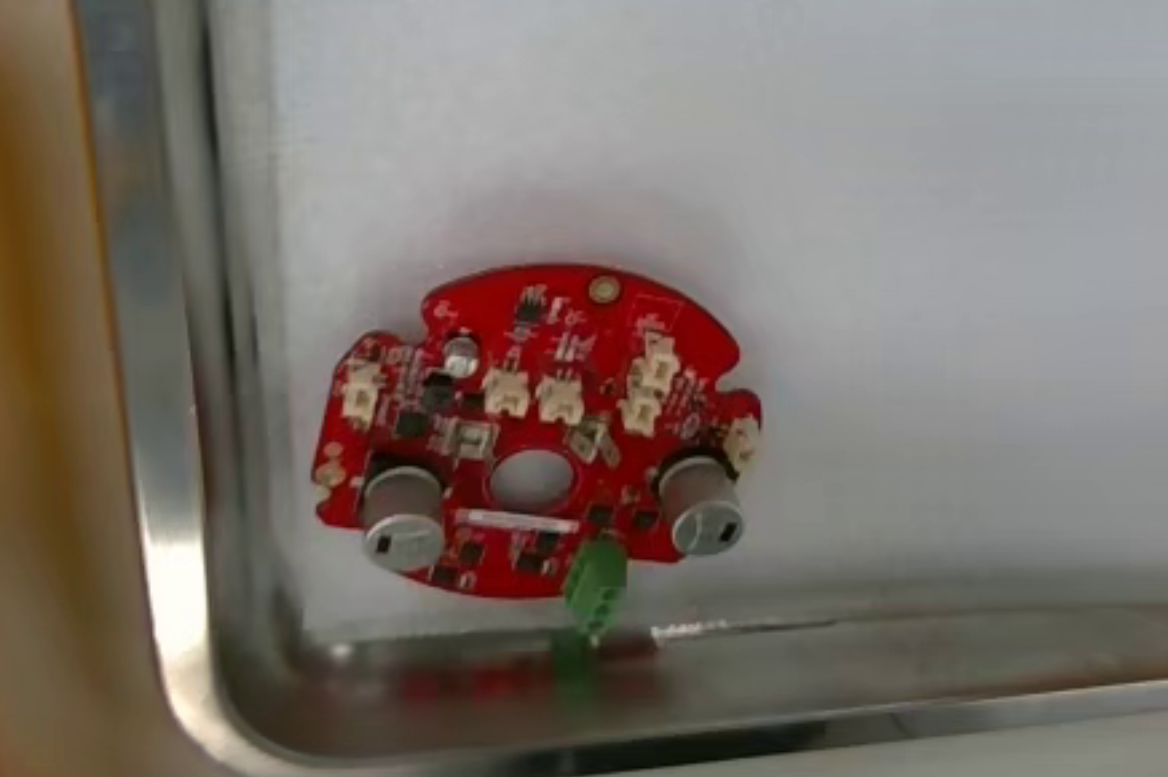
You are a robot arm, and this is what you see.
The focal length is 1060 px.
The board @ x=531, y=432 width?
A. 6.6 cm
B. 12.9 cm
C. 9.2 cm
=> C. 9.2 cm
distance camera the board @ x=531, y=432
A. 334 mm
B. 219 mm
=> B. 219 mm
